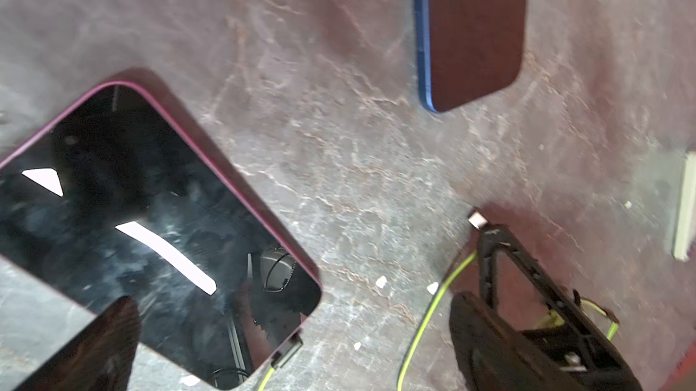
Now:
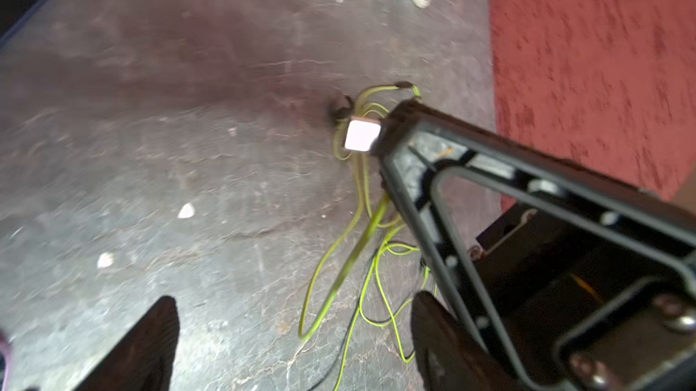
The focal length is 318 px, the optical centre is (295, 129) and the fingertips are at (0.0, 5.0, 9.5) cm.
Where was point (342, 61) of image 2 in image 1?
[589, 256]
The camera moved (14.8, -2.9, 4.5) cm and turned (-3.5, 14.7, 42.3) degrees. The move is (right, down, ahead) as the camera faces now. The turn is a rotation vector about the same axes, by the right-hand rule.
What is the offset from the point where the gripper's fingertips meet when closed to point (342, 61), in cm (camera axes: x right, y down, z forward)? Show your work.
In image 1: (589, 256)
Lens distortion: small
With the camera's turn undone = (589, 256) rotated by (3.5, -14.7, -42.3) degrees = (469, 53)
Shift in x = 469 - 342 = 127 px
Pixels from centre = 469 - 295 = 174 px
Depth = (focal length * move right - pixels from centre * move ahead) / shift = (318 * 14.8 - 174 * 4.5) / 127 = (4706.4 - 783) / 127 = 3923.4 / 127 = 30.9 cm
Right of the camera ~ 4.6 cm
Down from the camera ~ -6.2 cm
From the fingertips = (right, down, depth) - fingertips = (4.6, -6.2, 30.9) - (0.0, 5.0, 9.5) = (4.6, -11.2, 21.4) cm
If I closed now, would that point be between the fingertips? no
